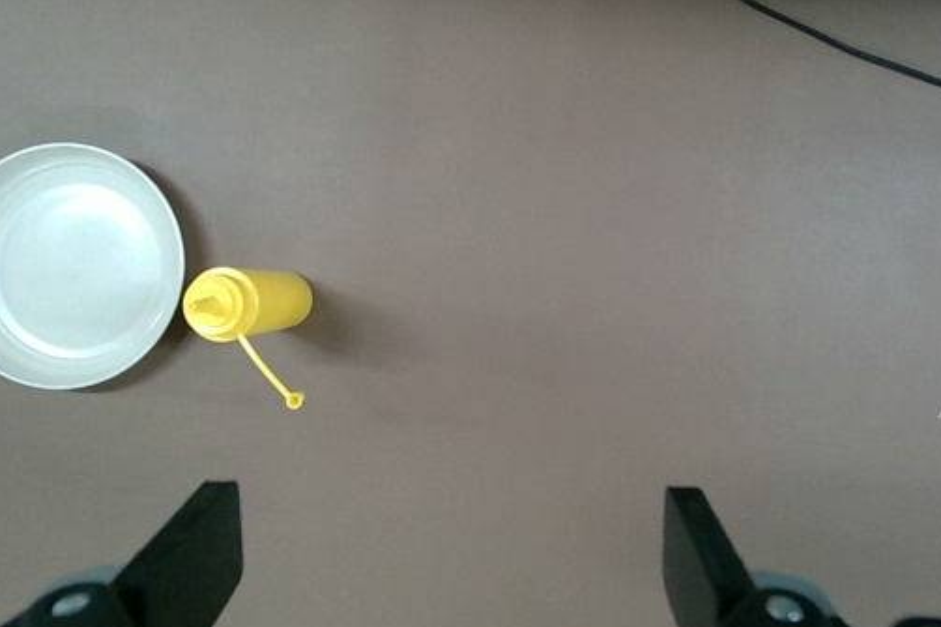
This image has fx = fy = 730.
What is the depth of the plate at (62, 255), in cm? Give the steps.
Actual size ≈ 19.7 cm
Opposite edges: (60, 145), (60, 388)
Size in pixels = 388 - 145 = 243 px
Depth = focal length · actual size / size in pixels = 730 · 19.7 / 243 = 59.2 cm
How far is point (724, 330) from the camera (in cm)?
59.6
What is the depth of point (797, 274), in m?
0.598
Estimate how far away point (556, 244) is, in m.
0.600
